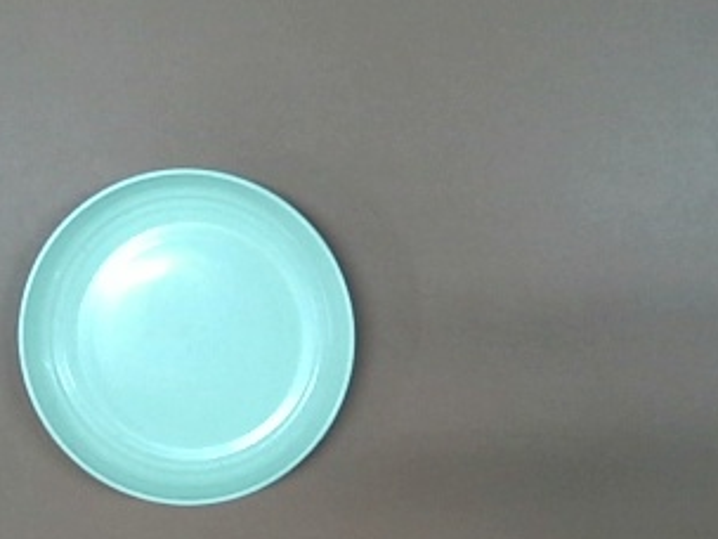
Q: Which side of the frame, left or right, is free of the plate near (x=185, y=303)?
A: Right.
Q: Where would you grab the plate near (x=185, y=303), its left or right side, to pull it out toward the nearest side edge of the image?
A: Left.
